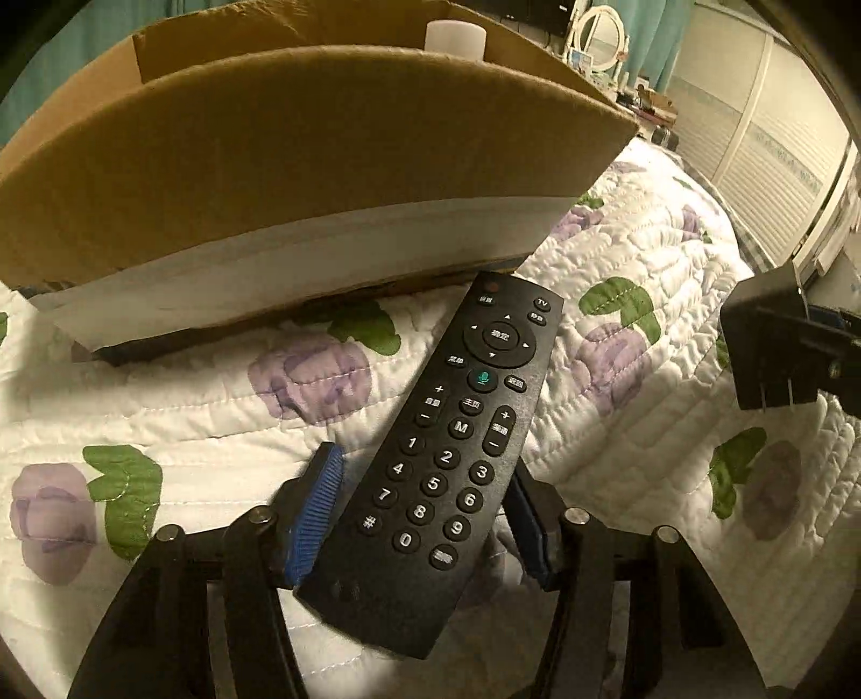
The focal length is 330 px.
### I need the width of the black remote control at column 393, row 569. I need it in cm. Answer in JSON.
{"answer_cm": 3.7}

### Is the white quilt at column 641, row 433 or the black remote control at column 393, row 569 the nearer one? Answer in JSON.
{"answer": "black remote control"}

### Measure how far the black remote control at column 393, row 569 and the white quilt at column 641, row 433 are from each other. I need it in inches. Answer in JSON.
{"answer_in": 3.8}

